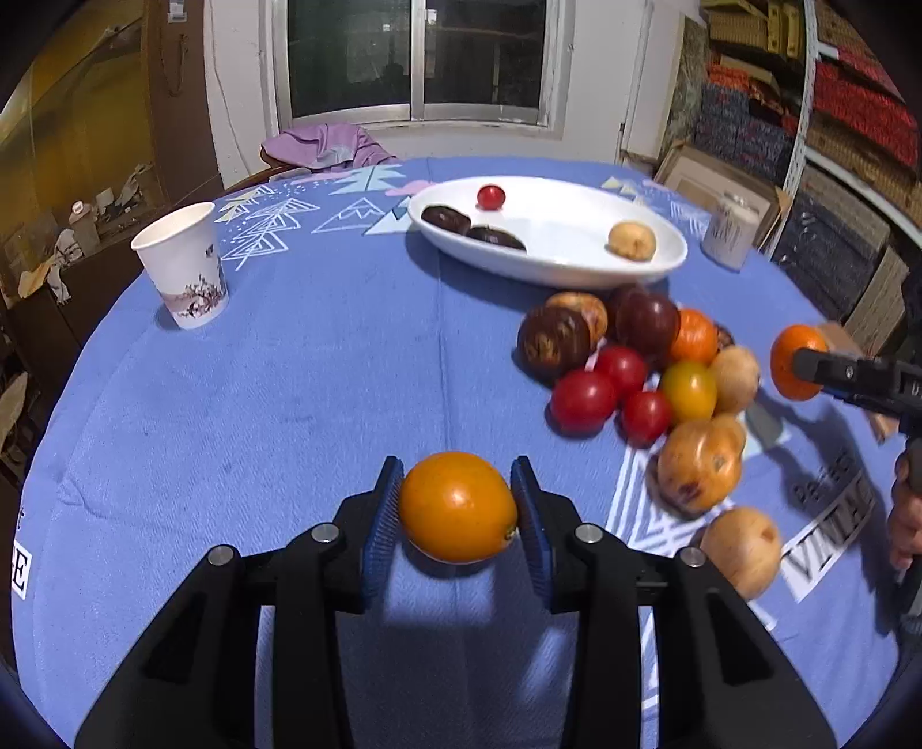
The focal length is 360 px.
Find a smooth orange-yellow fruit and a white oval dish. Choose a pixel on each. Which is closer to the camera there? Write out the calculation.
Smooth orange-yellow fruit: at (458, 506), depth ≈ 9.5 cm
White oval dish: at (554, 260), depth ≈ 19.9 cm
Compare the depths: 9.5 < 19.9
Closer to the camera: smooth orange-yellow fruit
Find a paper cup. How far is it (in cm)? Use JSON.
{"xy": [185, 264], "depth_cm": 18.6}
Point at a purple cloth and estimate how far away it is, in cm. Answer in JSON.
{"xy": [329, 147], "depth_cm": 84.7}
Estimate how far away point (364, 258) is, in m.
0.284
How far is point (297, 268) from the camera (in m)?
0.277
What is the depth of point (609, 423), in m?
0.176
